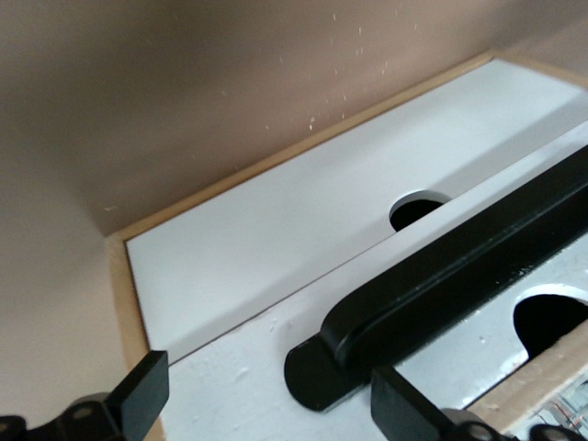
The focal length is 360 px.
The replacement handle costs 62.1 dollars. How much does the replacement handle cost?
62.1 dollars
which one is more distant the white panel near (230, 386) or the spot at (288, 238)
spot at (288, 238)
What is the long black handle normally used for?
It is normally gripped to pull or lift the thing it is attached to.
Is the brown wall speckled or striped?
Speckled
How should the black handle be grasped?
Grip firmly around its raised bar.
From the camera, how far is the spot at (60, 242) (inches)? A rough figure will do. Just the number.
9
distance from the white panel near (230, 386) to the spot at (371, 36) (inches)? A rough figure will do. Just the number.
9
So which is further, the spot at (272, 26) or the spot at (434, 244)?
spot at (272, 26)
